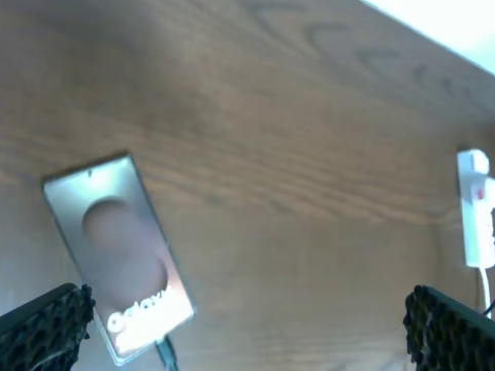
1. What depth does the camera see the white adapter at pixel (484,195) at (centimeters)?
55.1 cm
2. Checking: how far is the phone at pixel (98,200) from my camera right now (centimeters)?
28.5 cm
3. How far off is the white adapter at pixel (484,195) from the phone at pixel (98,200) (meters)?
0.582 m
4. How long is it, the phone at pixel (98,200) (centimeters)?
16.3 cm
